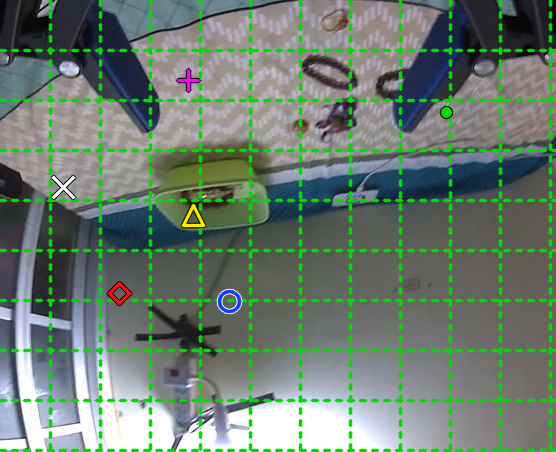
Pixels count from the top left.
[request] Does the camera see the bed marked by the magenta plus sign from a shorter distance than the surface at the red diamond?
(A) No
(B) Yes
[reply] (B)
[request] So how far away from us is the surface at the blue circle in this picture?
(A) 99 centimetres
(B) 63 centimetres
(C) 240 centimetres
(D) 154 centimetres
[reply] (B)
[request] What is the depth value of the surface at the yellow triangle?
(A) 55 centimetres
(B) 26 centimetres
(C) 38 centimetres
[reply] (A)
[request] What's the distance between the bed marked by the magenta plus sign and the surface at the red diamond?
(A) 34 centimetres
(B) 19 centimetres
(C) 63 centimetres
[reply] (C)
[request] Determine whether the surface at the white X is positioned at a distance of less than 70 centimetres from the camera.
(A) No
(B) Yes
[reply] (B)
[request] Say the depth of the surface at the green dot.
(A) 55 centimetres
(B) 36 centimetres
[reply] (B)
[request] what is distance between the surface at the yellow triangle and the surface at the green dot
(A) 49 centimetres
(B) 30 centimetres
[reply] (A)
